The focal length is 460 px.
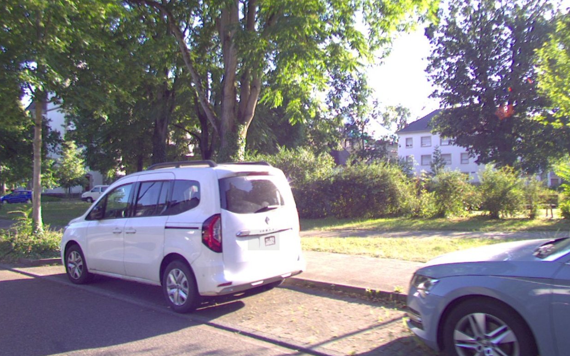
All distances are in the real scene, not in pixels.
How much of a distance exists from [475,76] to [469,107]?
3.40 metres

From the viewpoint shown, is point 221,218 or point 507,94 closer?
point 221,218

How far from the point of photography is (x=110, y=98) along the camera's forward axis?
35.7 ft

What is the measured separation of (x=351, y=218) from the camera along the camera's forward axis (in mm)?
16556

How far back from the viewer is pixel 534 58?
9898 millimetres

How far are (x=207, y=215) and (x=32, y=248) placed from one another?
6.48m

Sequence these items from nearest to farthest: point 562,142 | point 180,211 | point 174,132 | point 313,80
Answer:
point 180,211
point 313,80
point 174,132
point 562,142

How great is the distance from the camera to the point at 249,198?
5.50m

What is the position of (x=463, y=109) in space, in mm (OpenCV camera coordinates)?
(19783, -7383, 51179)

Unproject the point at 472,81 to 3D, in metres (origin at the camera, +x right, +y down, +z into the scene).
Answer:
(21.02, -10.55, 51.64)

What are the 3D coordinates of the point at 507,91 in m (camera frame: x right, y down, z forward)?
(26.24, -9.95, 54.34)

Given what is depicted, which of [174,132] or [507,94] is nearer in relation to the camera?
[174,132]

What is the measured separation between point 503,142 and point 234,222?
51544 mm

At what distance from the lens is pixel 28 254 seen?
9.51m

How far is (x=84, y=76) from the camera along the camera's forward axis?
11.8 meters

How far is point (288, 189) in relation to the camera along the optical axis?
20.8 feet

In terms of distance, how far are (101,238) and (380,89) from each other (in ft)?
71.0

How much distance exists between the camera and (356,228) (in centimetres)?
1399

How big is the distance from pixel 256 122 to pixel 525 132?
4231cm

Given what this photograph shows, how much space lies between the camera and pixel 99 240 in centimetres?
678

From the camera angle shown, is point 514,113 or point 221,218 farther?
point 514,113

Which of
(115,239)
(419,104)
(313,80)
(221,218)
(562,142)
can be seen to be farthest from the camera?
(419,104)

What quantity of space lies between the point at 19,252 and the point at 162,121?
716 inches
